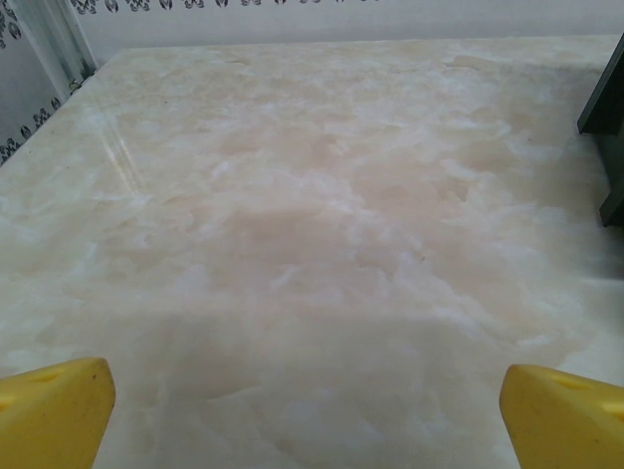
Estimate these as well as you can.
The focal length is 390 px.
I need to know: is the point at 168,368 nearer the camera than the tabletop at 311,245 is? Yes.
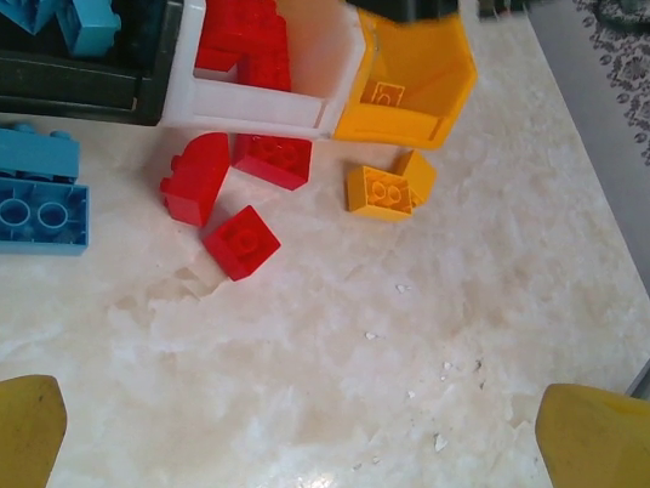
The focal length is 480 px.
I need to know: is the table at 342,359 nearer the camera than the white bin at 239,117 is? No.
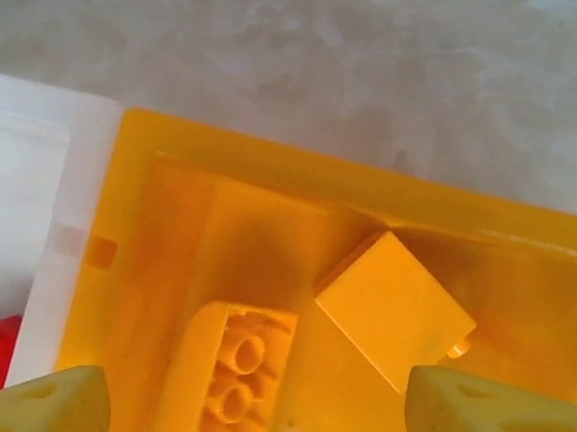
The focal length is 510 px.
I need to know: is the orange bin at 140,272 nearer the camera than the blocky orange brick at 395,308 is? Yes.
